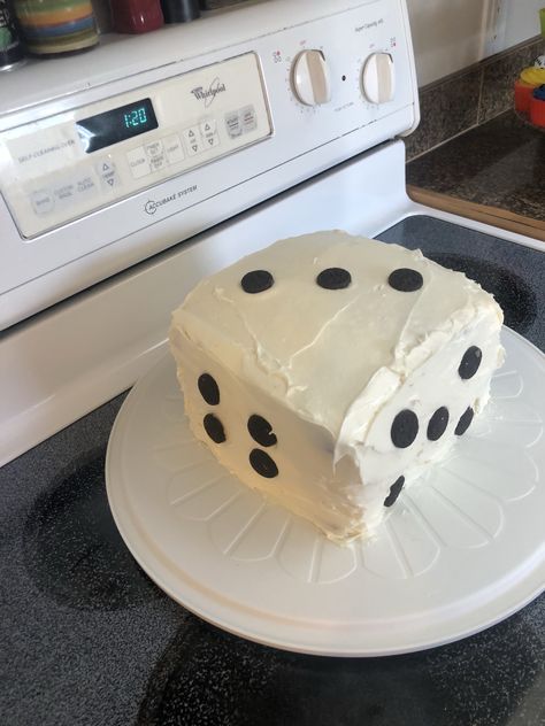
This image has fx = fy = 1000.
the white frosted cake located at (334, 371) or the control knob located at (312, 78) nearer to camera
The white frosted cake

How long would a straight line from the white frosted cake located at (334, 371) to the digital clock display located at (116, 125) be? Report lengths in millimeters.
288 millimeters

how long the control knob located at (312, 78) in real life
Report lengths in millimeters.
52 millimeters

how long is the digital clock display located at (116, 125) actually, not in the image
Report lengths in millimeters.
67 millimeters

